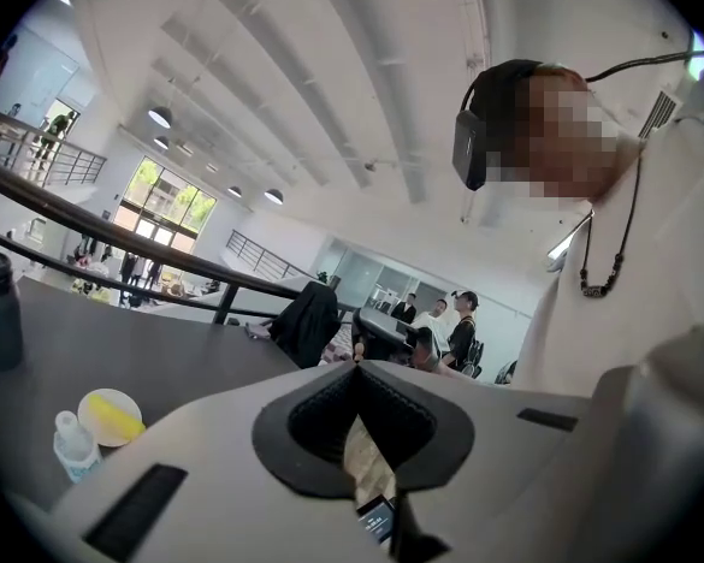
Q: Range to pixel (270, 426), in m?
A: It's 0.050 m away.
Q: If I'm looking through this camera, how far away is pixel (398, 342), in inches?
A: Its depth is about 10.2 in.
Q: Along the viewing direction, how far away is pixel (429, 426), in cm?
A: 5.5 cm.
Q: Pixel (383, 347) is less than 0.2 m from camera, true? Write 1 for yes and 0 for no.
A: 0
